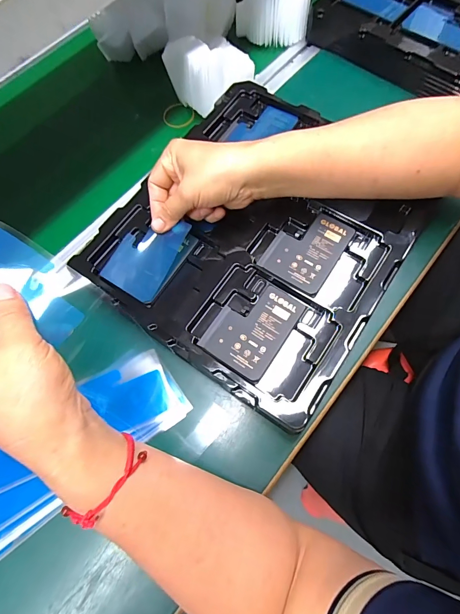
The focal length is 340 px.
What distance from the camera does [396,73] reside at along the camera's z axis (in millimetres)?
456

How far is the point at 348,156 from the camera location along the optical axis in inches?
11.83

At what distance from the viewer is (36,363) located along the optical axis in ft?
0.633

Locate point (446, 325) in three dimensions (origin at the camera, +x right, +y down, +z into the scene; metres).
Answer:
(0.300, 0.026, 0.471)

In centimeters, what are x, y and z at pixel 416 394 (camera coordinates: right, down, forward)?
(24.2, 11.3, 44.4)

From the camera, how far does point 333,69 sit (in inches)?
18.78

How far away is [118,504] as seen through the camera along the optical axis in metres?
0.207

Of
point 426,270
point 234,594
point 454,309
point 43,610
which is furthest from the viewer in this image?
point 454,309

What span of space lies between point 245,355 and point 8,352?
18.7 cm

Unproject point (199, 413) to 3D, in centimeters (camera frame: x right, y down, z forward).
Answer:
(-2.9, 10.3, 33.4)

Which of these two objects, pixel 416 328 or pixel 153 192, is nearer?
pixel 153 192

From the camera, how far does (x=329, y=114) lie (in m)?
0.462

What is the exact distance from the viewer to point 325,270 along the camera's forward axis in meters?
0.341

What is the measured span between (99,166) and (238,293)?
0.309 m

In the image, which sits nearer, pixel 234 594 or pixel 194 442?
pixel 234 594

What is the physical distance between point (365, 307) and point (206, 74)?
1.090 feet

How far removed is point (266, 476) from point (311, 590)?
0.089 m

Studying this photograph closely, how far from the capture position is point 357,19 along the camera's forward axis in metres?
0.481

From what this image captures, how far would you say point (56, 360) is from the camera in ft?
0.666

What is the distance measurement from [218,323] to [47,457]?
0.179 meters

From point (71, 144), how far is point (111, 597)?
507 mm

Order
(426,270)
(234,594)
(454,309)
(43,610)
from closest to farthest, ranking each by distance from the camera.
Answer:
(234,594) → (43,610) → (426,270) → (454,309)

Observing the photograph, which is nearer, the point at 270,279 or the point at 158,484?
the point at 158,484
